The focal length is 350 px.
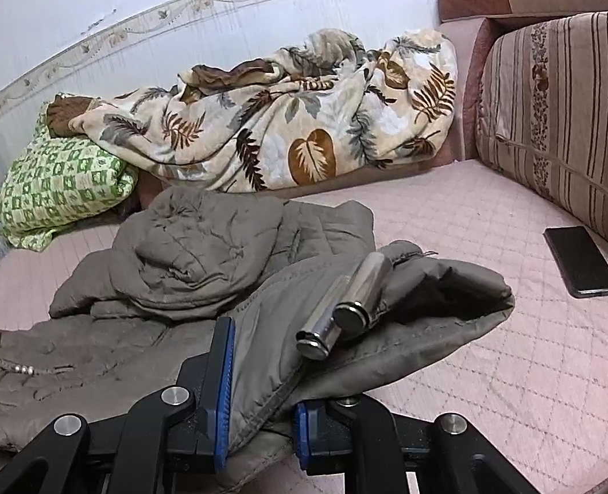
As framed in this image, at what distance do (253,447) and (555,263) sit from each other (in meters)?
0.480

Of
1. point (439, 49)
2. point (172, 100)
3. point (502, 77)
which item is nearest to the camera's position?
point (502, 77)

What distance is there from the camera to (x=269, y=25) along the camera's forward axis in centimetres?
90.3

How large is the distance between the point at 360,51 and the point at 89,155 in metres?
0.754

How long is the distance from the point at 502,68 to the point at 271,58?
1.912 feet

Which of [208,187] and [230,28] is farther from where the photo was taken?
[230,28]

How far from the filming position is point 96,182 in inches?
28.18

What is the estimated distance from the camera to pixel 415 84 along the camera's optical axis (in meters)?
0.750

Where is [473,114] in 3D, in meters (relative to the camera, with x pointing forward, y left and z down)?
(0.747, -0.422, -0.313)

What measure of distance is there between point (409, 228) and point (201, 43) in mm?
834

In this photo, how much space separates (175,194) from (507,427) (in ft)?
1.799

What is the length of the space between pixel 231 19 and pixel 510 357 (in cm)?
106.8

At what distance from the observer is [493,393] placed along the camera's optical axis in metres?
0.271

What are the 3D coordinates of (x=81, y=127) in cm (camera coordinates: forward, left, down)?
(74.7, 56.9, -31.4)

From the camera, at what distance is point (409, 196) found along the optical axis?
2.195ft

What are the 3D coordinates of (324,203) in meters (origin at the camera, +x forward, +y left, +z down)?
(0.733, -0.044, -0.090)

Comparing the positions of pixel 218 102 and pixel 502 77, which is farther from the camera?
pixel 218 102

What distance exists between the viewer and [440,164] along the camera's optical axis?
31.70 inches

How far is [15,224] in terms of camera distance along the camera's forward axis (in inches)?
30.10

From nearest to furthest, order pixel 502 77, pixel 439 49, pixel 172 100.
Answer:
pixel 502 77
pixel 439 49
pixel 172 100

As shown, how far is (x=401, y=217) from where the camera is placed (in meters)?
0.597

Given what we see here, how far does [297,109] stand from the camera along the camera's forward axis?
77.4 cm

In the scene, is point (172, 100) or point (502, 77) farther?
point (172, 100)
